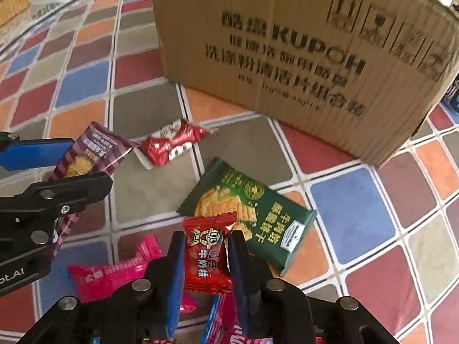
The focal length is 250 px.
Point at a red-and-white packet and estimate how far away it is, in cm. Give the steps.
Position in the image: (172, 145)
Edge pixels: (139, 159), (199, 126)
Size in pixels = sqrt((199 - 139)^2 + (159 - 126)^2) = 68 px
Physical size: about 5.3 cm
Distance = focal length * physical size / size in pixels = 250 * 5.3 / 68 = 19.5 cm
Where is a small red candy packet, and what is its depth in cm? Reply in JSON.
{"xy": [207, 256], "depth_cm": 10.5}
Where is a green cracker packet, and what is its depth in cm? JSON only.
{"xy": [243, 208], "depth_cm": 16.4}
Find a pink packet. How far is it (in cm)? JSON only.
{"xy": [111, 276], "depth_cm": 12.2}
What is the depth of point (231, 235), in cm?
10.8
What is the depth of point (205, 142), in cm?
20.5
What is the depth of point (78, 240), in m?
0.165
